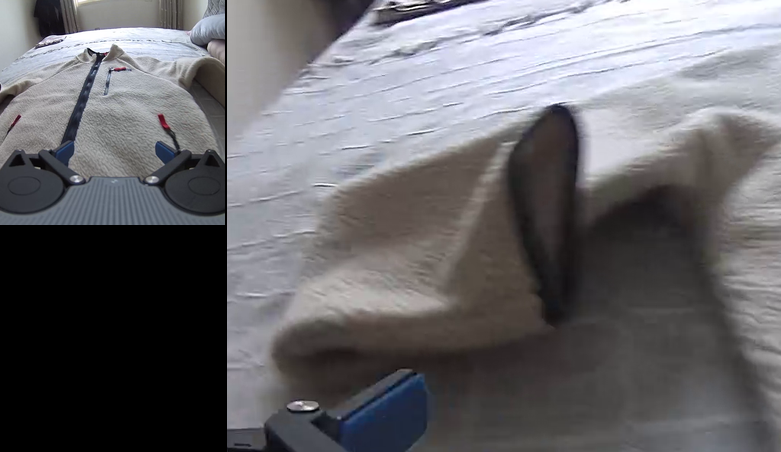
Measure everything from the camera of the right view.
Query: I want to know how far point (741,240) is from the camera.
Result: About 22.1 centimetres.
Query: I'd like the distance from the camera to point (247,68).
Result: About 164.3 centimetres.
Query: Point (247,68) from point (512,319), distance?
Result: About 174.7 centimetres.
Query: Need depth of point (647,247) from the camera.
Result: About 26.7 centimetres.
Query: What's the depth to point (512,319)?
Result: About 21.1 centimetres.
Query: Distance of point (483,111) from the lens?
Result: About 47.9 centimetres.
